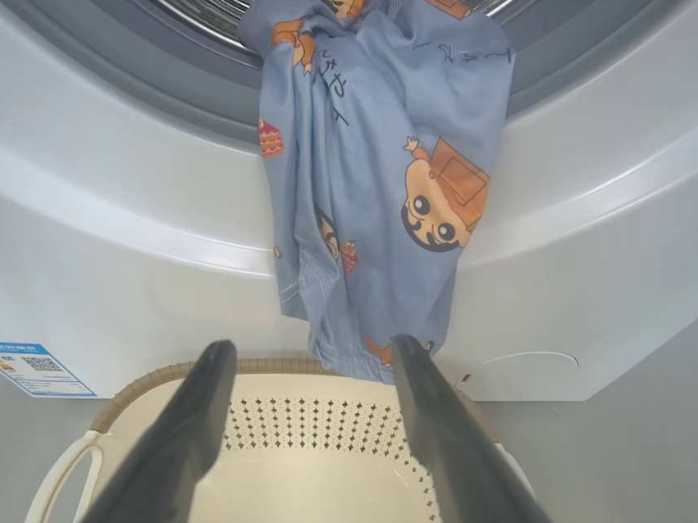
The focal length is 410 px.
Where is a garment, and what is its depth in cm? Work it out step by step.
Location: (385, 84)
Edge pixels: (269, 186), (489, 186)
Size in the image = 489 - 269 = 220 px
Actual size ≈ 10.5 cm
Depth = focal length · actual size / size in the image = 410 · 10.5 / 220 = 19.6 cm
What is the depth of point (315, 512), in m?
0.374
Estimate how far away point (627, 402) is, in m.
0.441
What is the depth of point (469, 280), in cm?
26.6
